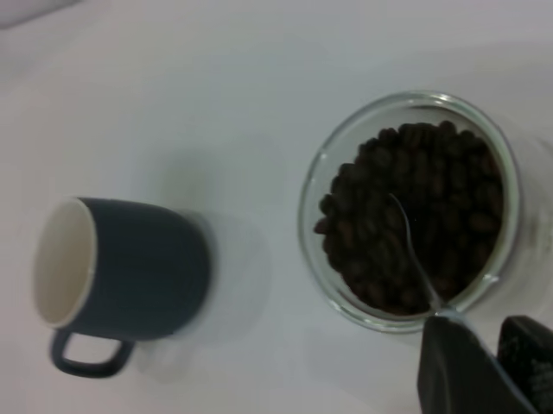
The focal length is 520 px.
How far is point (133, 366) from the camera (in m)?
0.403
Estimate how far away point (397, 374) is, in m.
0.261
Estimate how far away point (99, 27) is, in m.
0.545
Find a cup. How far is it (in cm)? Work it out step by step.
Location: (122, 272)
Edge pixels: (34, 288), (206, 288)
Size in the image = 206 - 34 = 172 px
Actual size ~ 11.0 cm
Depth = focal length * actual size / size in the image = 520 * 11.0 / 172 = 33.3 cm
